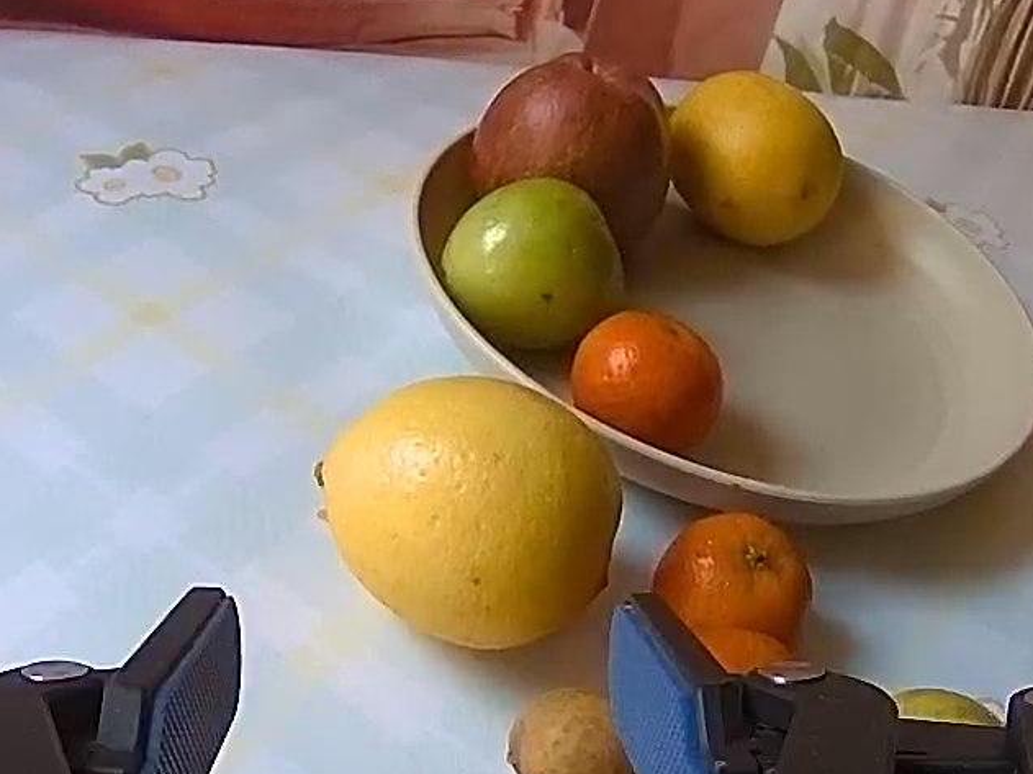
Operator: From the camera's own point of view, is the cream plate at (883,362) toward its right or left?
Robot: Right.
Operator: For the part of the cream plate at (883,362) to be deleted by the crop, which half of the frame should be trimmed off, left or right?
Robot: Right.
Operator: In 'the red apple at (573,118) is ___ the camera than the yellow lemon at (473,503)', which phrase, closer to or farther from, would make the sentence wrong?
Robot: Closer to.
